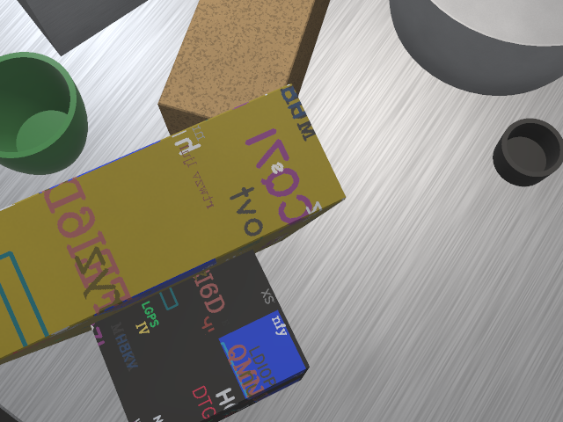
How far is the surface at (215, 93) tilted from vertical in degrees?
90°
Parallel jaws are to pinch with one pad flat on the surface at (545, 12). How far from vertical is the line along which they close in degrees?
0°
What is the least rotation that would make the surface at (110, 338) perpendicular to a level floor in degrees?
90°
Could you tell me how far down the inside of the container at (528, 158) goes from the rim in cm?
2 centimeters
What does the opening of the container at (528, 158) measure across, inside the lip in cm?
3 centimeters
